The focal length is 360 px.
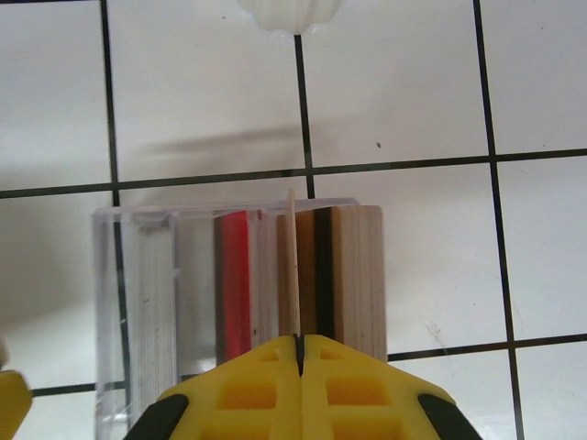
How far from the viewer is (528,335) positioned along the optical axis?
0.631 ft

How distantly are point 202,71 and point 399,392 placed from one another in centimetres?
17.8

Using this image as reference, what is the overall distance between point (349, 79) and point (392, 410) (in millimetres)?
172

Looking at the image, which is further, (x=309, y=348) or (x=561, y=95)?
(x=561, y=95)

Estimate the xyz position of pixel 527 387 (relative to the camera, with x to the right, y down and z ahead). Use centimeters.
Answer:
(12.5, 8.7, 19.1)

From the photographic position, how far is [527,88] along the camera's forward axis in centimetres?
19.7

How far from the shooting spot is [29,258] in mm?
181

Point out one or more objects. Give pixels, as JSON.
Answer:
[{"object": "tan card", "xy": [292, 266]}]

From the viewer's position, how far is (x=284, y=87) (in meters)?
0.190

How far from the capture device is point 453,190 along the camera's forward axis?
193 mm

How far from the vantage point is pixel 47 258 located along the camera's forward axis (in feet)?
0.594

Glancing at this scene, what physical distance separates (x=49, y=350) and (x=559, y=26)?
32.1 cm

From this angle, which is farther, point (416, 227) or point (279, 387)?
point (416, 227)

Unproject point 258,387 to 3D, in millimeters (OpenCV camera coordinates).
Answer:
(-7, 32, 71)

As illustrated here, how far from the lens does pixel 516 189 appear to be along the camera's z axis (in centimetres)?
19.5

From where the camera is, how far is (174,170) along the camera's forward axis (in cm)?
18.6

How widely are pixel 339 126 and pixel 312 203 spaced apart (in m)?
0.043
